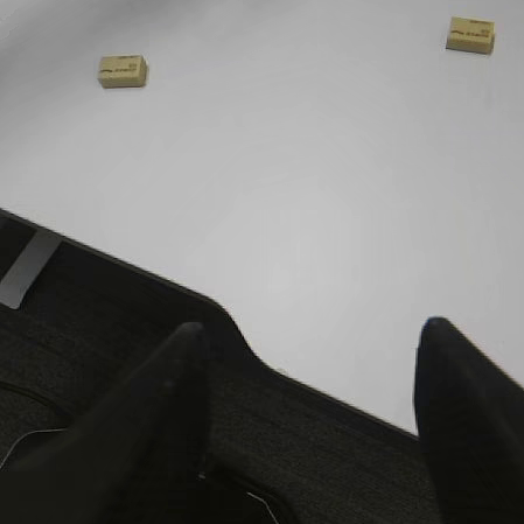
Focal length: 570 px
Quick question, how long is the yellow eraser at pixel (472, 35)? In metres, please. No need to be exact. Reply in plain English.
Roughly 0.03 m.
Estimate the yellow eraser at pixel (472, 35)'s real width, not how big it looks in the image. In metres, please. No need to be exact. Reply in plain English.
About 0.02 m.
depth of the yellow eraser at pixel (472, 35)
In metres, please. No need to be exact. Reply in plain English.
Approximately 0.42 m.
